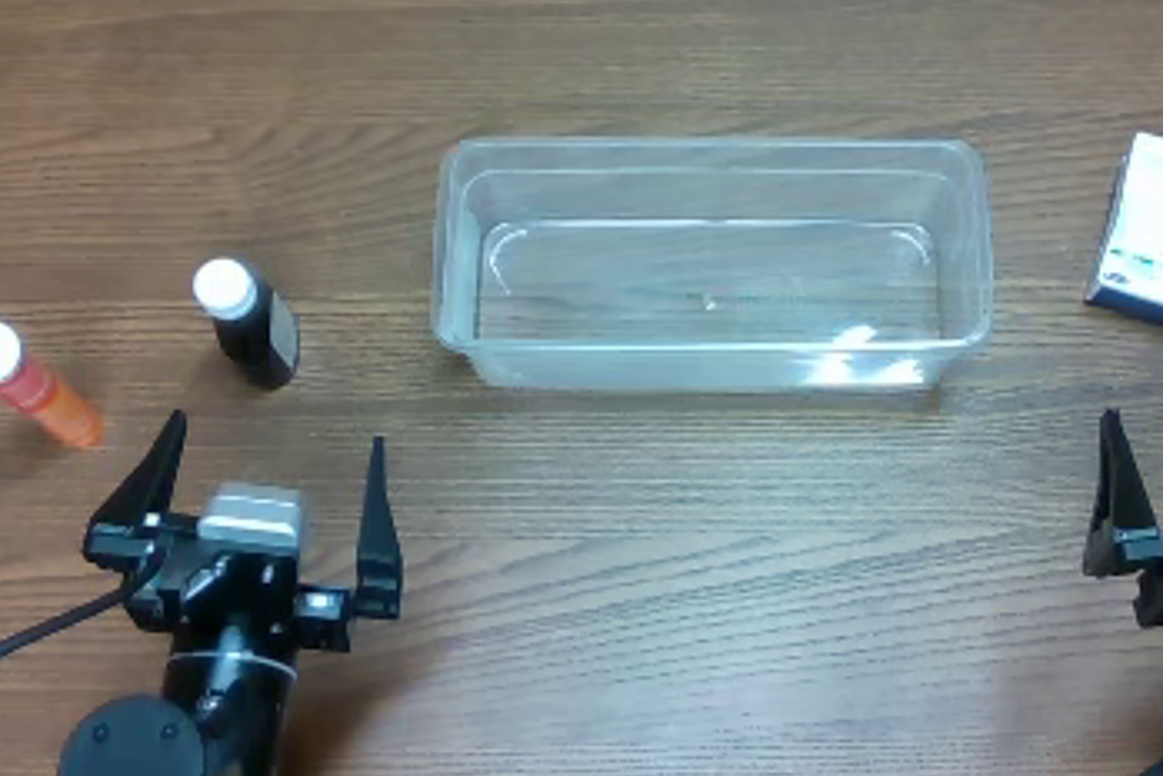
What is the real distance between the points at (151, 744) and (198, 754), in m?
0.019
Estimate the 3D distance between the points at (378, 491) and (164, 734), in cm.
17.0
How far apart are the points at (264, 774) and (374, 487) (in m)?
0.139
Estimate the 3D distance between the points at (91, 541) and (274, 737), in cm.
12.1
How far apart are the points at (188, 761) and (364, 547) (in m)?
0.142
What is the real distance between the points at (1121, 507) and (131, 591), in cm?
45.1
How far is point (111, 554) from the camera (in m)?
0.693
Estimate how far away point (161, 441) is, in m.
0.730
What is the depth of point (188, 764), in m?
0.588
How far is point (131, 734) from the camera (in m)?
0.593
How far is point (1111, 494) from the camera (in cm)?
71.1
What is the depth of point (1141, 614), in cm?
73.0
